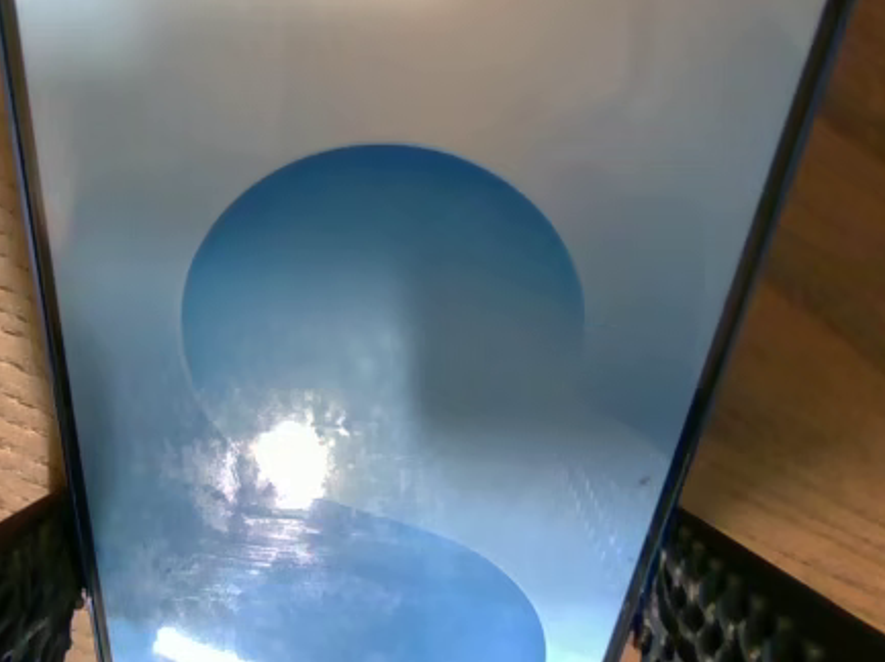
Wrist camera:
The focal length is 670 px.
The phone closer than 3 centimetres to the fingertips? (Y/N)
N
